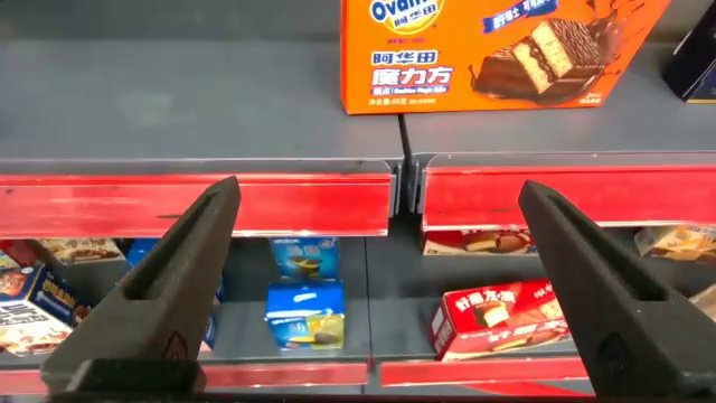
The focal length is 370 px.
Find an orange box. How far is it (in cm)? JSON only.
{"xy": [441, 55], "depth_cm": 21.0}
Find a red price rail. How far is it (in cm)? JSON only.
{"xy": [622, 155], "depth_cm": 21.7}
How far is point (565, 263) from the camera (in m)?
0.096
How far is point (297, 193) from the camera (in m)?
0.214
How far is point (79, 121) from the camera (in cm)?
23.5
